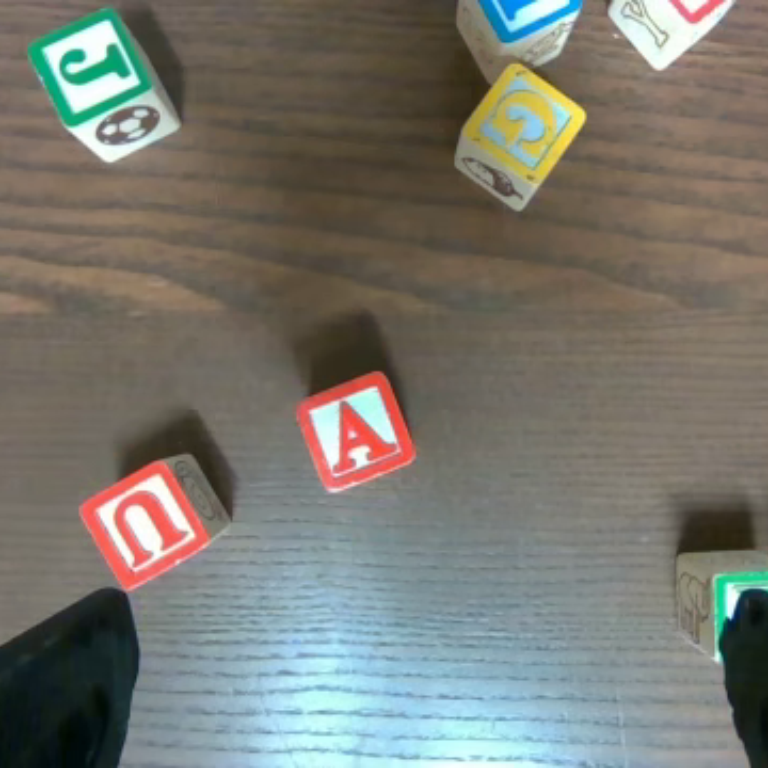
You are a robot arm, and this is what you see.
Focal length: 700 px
Fingertips to the yellow block at (519, 131): how far (cm)? Just the number.

17.2

